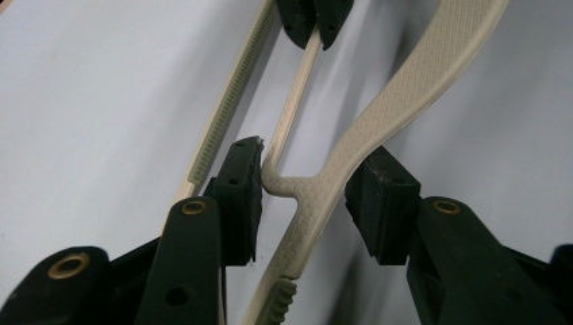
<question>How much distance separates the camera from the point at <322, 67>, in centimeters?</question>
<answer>15.8</answer>
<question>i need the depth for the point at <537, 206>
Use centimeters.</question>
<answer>10.5</answer>
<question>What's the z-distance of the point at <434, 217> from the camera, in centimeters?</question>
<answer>6.9</answer>
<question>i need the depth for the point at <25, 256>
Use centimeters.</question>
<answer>16.2</answer>
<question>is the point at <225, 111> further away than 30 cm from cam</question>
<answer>No</answer>
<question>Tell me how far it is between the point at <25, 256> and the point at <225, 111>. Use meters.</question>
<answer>0.137</answer>
